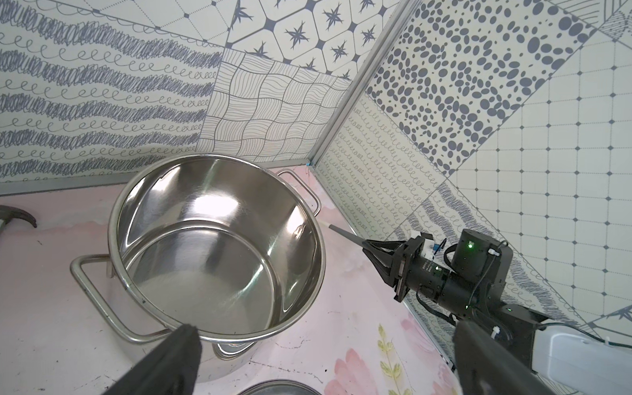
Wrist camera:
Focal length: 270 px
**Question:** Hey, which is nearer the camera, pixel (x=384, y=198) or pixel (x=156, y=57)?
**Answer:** pixel (x=156, y=57)

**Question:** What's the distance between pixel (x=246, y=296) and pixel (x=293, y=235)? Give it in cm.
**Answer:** 12.8 cm

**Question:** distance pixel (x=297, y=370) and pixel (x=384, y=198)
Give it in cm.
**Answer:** 46.4 cm

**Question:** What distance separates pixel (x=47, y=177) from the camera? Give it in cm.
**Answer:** 45.6 cm

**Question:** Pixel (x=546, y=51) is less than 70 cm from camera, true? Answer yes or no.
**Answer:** yes

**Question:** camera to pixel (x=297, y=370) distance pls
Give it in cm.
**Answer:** 44.6 cm

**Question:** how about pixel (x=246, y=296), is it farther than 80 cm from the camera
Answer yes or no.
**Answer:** no

